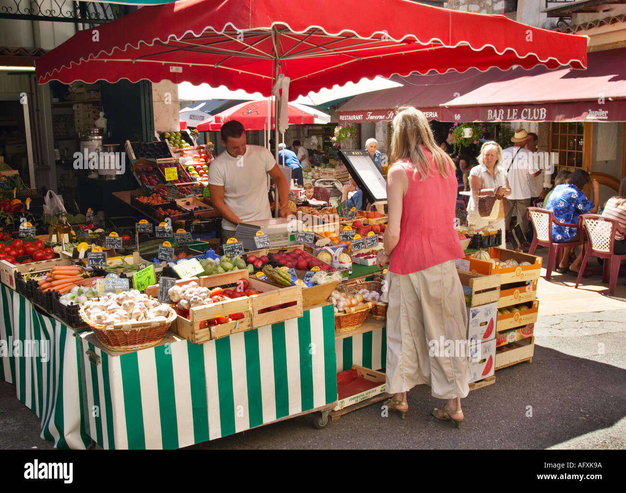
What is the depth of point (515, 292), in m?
5.07
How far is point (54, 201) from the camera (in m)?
7.00
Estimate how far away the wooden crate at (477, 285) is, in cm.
469.1
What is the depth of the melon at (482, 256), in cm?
531.2
